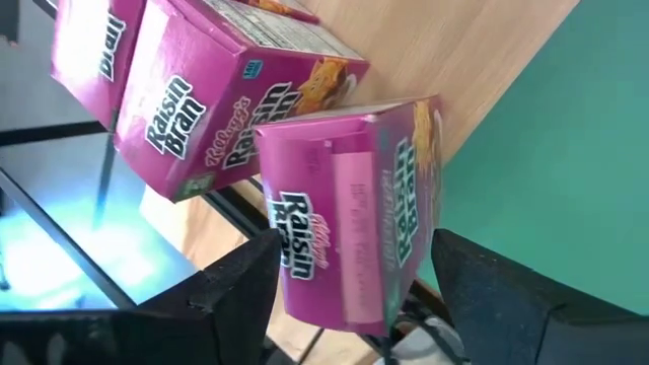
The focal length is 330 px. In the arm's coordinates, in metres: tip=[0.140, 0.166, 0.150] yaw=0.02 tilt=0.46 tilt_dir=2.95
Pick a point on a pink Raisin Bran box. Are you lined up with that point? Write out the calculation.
Pink Raisin Bran box: at (349, 228)
Where the gripper would land: (357, 243)
Error right in the picture ≈ 0.002 m
Error up in the picture ≈ 0.009 m
Picture right, in the arm's axes = (cos(yaw), sin(yaw)) = (cos(0.02), sin(0.02)) = (1.000, 0.020)
Picture up, in the arm's axes = (-sin(yaw), cos(yaw)) = (-0.020, 1.000)
Move = error right * picture right + error up * picture up = 0.002 * (1.000, 0.020) + 0.009 * (-0.020, 1.000) = (0.002, 0.009) m
Target = tip + move = (0.140, 0.166) + (0.002, 0.009) = (0.142, 0.175) m
Distance to move = sqrt(0.002^2 + 0.009^2) = 0.009 m
Lined up (within 0.02 m)? 0.009 < 0.02, so yes
